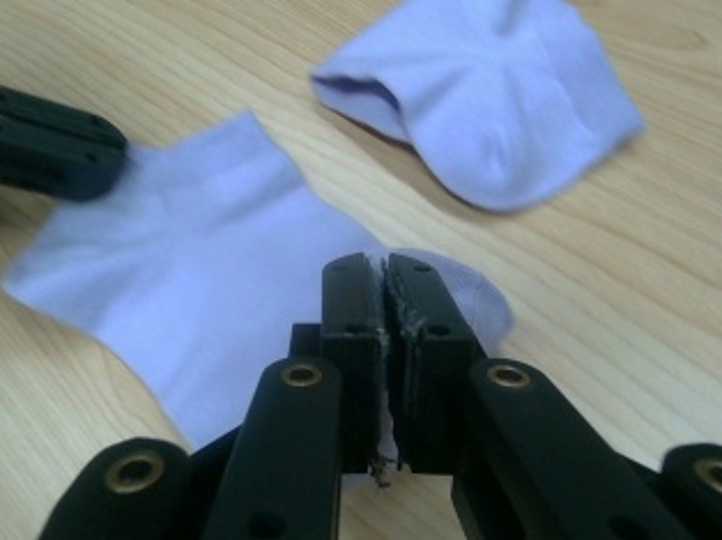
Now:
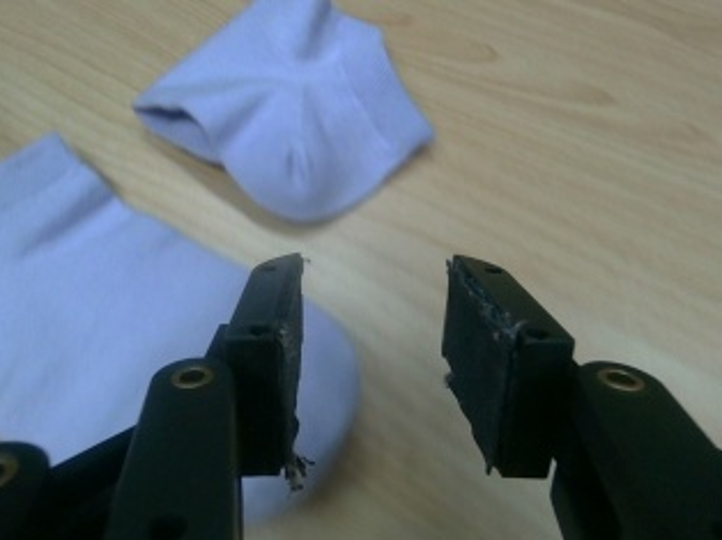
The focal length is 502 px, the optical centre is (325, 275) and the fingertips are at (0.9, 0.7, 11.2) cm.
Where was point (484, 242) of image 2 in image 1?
[699, 249]
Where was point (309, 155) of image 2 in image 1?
[510, 139]
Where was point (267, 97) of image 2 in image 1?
[466, 73]
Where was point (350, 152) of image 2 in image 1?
[549, 140]
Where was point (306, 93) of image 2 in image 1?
[507, 71]
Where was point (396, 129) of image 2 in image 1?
[601, 118]
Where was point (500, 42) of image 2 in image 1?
[709, 28]
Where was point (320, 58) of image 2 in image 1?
[519, 35]
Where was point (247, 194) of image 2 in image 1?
[435, 176]
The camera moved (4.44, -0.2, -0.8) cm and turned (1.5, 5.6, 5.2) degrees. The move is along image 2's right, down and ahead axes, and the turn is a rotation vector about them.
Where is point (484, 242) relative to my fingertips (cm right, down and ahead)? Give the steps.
In image 1: (699, 249)
Lens distortion: small
Corrected for the turn = (699, 249) rotated by (-1.5, -5.6, -5.2) degrees = (624, 234)
Disparity in x = 624 − 484 = 140 px
Pixels from centre = 624 − 325 = 299 px
Depth = (focal length × move right − pixels from centre × move ahead) ÷ disparity = (502 × 4.44 − 299 × (-0.8)) ÷ 140 = (2228.88 − (-239.2)) ÷ 140 = 2468.08 ÷ 140 = 17.6 cm
Right of the camera = (x − centre x) × depth ÷ focal length = (484 − 325) × 17.6 ÷ 502 = 5.6 cm
Down from the camera = (y − centre y) × depth ÷ focal length = (242 − 275) × 17.6 ÷ 502 = -1.2 cm
Offset = (right, down, depth) − fingertips = (5.6, -1.2, 17.6) − (0.9, 0.7, 11.2) = (4.7, -1.9, 6.4) cm
If I closed now, would that point be between the fingertips? no
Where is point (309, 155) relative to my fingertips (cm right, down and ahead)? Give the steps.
In image 1: (510, 139)
Lens distortion: small
Corrected for the turn = (510, 139) rotated by (-1.5, -5.6, -5.2) degrees = (443, 143)
Disparity in x = 443 − 309 = 134 px
Pixels from centre = 443 − 325 = 118 px
Depth = (focal length × move right − pixels from centre × move ahead) ÷ disparity = (502 × 4.44 − 118 × (-0.8)) ÷ 134 = (2228.88 − (-94.4)) ÷ 134 = 2323.28 ÷ 134 = 17.3 cm
Right of the camera = (x − centre x) × depth ÷ focal length = (309 − 325) × 17.3 ÷ 502 = -0.6 cm
Down from the camera = (y − centre y) × depth ÷ focal length = (155 − 275) × 17.3 ÷ 502 = -4.1 cm
Offset = (right, down, depth) − fingertips = (-0.6, -4.1, 17.3) − (0.9, 0.7, 11.2) = (-1.5, -4.8, 6.1) cm
If I closed now, would that point be between the fingertips? no
